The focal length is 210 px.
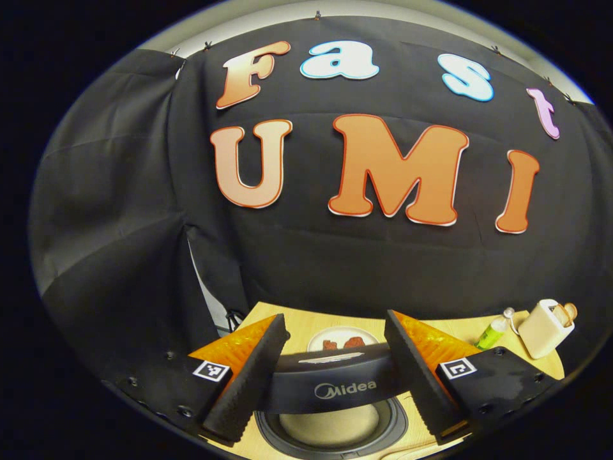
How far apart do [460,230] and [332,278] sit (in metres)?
0.435

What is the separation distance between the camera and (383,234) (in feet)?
1.767

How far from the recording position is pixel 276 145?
0.544 metres

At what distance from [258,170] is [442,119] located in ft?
1.865

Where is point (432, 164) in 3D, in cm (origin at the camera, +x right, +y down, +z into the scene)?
(31.9, -19.6, 42.7)

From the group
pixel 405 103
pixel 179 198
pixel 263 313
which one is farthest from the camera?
pixel 179 198

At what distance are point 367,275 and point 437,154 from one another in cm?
45.3

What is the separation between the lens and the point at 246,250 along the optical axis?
2.549 ft

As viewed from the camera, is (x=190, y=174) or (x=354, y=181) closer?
(x=354, y=181)

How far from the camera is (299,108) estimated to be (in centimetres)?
48.5

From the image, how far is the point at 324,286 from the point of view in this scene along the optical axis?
67.2cm

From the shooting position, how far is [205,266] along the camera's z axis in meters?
0.885

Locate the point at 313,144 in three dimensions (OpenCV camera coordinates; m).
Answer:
(0.014, -0.262, 0.509)

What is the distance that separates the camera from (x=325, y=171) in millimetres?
527

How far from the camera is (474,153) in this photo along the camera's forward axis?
378 millimetres

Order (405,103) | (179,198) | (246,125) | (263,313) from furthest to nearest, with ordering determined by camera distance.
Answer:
1. (179,198)
2. (263,313)
3. (246,125)
4. (405,103)

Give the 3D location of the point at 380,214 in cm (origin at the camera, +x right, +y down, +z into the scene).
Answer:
(20.0, -4.9, 52.2)

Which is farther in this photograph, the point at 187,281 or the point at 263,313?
the point at 187,281

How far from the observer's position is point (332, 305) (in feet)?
2.274

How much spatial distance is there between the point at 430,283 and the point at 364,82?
28.46 inches

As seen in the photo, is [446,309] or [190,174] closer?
[446,309]

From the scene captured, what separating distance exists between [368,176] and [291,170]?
0.215 m

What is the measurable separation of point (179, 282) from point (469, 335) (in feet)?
3.826
